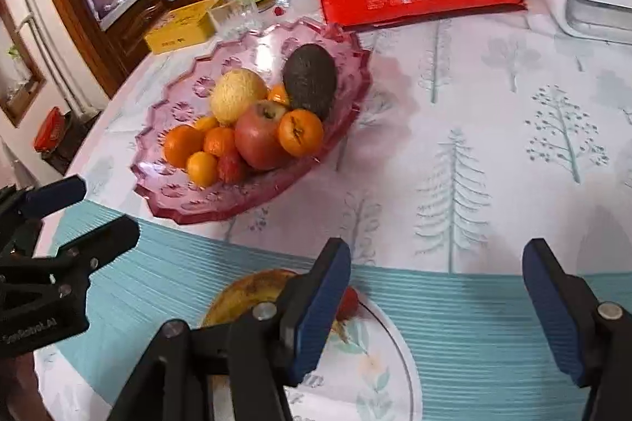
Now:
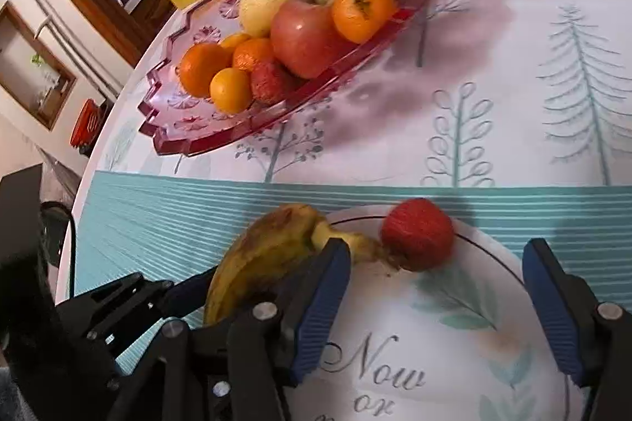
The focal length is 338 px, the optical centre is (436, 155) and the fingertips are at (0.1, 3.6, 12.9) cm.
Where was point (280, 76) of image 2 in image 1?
[239, 168]
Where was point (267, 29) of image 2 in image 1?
[232, 123]
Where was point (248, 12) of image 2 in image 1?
[218, 106]
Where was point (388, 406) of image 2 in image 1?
[300, 397]
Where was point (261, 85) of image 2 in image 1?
[226, 172]
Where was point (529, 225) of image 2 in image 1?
[394, 293]
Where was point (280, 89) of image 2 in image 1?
[239, 177]
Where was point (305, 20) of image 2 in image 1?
[259, 130]
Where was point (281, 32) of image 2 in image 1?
[241, 131]
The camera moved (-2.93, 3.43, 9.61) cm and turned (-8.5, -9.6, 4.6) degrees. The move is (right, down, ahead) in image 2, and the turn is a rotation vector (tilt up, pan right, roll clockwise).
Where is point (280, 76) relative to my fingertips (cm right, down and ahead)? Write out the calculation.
In image 1: (239, 168)
Lens distortion: too large to triangulate
Depth ≈ 20.8 cm
Right of the camera ≈ -10.6 cm
Down from the camera ≈ -5.3 cm
Offset = (right, down, depth) − fingertips = (-10.6, -5.3, 20.8) − (0.1, 3.6, 12.9) = (-10.7, -8.9, 7.9) cm
Between the fingers? no
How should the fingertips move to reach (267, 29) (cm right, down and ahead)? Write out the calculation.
In image 1: (232, 123)
Lens distortion: too large to triangulate
Depth ≈ 23.3 cm
Right of the camera ≈ -13.5 cm
Down from the camera ≈ -10.1 cm
Offset = (right, down, depth) − fingertips = (-13.5, -10.1, 23.3) − (0.1, 3.6, 12.9) = (-13.6, -13.7, 10.4) cm
Between the fingers? no
